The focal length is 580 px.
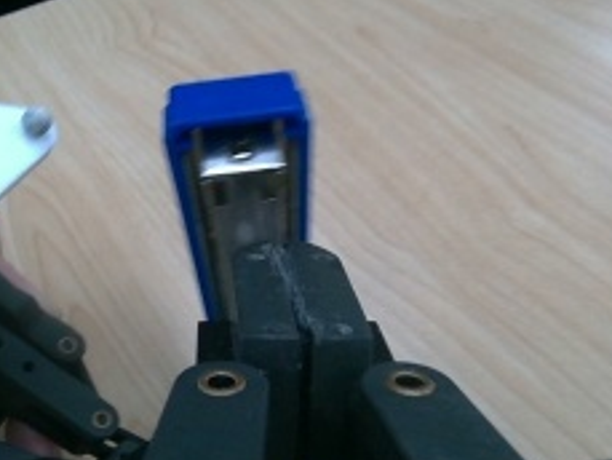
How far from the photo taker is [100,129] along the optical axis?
30.6 cm

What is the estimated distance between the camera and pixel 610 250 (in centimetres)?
25.3

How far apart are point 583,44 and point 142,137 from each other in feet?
0.831

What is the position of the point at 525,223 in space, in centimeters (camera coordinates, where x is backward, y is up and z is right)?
(-26.2, 0.2, 9.3)

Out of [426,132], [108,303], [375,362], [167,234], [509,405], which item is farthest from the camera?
[426,132]

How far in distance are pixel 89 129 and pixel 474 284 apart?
210 mm

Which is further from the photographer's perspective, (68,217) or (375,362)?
(68,217)

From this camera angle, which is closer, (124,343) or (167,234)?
(124,343)

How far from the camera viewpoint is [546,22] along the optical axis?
370mm

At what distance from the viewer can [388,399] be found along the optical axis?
7.1cm

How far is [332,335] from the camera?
79 mm

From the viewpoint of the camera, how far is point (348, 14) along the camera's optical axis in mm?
380

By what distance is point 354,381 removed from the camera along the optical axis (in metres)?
0.080

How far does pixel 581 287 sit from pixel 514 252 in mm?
28

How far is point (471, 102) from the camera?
31.8 centimetres

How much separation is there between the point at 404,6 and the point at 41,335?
1.054ft

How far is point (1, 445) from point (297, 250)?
0.087m

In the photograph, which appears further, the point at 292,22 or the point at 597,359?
the point at 292,22

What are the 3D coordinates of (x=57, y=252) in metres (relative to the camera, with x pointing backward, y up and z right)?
(-0.249, -0.010, -0.112)

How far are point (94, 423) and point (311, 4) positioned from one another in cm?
32.1

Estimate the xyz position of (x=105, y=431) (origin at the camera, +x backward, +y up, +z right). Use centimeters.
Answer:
(-14.3, -5.3, -5.2)

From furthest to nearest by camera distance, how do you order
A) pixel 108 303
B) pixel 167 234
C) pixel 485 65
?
pixel 485 65, pixel 167 234, pixel 108 303

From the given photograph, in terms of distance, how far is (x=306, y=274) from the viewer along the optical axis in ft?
0.314
